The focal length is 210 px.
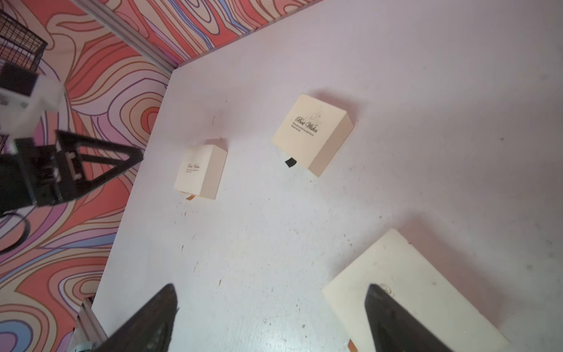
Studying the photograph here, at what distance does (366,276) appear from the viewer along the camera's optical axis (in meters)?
0.193

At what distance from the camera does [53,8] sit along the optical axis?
488 mm

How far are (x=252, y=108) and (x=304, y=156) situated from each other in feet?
0.633

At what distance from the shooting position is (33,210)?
1.545 ft

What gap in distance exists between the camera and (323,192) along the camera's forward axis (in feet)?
0.911

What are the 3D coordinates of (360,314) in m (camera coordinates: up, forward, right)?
(-0.115, 0.187, 0.070)

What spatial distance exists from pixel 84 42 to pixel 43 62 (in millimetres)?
108

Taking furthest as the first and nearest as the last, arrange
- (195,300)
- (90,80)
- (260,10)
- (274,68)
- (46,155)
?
(90,80)
(260,10)
(274,68)
(195,300)
(46,155)

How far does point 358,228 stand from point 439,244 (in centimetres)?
7.3

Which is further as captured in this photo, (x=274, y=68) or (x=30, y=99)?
(x=274, y=68)

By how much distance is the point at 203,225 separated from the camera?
383mm

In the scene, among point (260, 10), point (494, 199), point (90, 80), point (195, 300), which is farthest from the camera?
point (90, 80)

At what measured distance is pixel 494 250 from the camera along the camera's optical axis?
0.183m

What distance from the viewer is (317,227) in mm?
269

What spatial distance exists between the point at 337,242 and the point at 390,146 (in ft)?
0.403

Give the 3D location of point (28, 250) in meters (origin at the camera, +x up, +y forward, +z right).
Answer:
(-0.170, 0.468, -0.621)

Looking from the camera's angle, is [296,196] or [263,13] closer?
[296,196]

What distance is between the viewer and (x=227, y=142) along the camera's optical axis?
16.47 inches

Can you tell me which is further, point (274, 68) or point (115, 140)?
point (115, 140)

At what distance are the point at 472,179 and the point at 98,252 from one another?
83.9cm

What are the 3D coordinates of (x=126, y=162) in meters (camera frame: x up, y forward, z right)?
(0.016, 0.245, -0.193)

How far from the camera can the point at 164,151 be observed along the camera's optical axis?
555 mm

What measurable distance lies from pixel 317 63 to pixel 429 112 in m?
0.189
